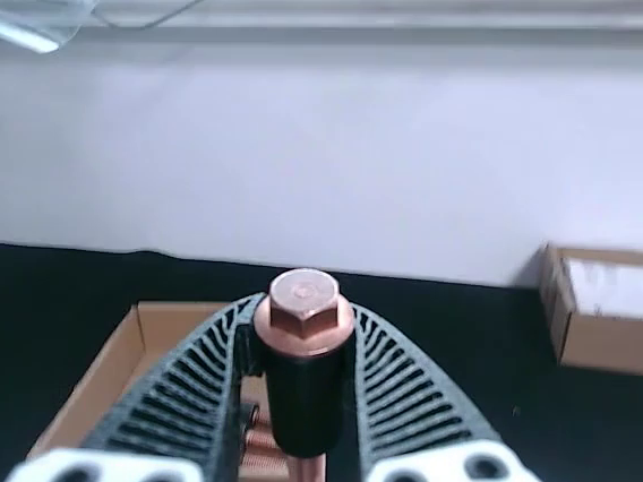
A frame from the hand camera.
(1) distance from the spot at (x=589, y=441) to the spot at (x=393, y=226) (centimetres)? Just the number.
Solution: 24.4
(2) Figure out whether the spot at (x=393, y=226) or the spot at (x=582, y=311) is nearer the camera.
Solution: spot at (x=582, y=311)
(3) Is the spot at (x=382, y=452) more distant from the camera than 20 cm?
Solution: no
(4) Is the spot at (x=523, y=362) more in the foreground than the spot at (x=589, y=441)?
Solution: no
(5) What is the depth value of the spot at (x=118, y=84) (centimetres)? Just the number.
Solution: 49.2
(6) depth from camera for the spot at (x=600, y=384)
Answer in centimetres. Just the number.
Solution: 37.7
